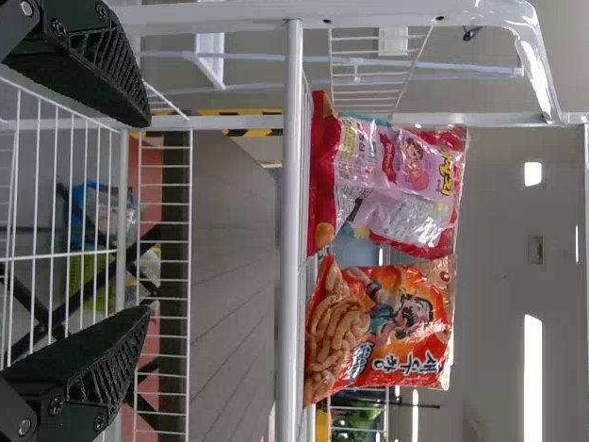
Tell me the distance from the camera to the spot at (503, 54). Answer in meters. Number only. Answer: 1.41
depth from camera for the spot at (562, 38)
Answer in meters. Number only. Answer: 1.37
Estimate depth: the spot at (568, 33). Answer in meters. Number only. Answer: 1.37
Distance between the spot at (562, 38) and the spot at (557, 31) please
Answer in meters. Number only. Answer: 0.03
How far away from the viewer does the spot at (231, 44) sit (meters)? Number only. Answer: 1.59
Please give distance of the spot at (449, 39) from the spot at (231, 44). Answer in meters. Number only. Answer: 0.90
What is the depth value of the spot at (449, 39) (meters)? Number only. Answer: 1.44
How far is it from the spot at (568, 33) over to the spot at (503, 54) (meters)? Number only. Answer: 0.24
